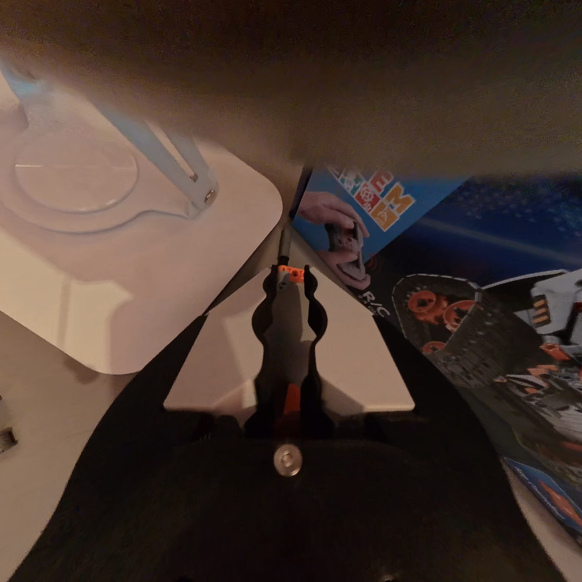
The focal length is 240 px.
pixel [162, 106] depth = 65 mm
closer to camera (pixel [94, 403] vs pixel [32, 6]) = Pixel [32, 6]
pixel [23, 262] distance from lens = 135 mm
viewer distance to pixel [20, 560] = 103 mm
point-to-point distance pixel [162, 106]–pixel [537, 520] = 300 mm
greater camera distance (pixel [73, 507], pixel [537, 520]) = Pixel [537, 520]
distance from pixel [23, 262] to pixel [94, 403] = 88 mm
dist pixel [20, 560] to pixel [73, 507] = 118 mm
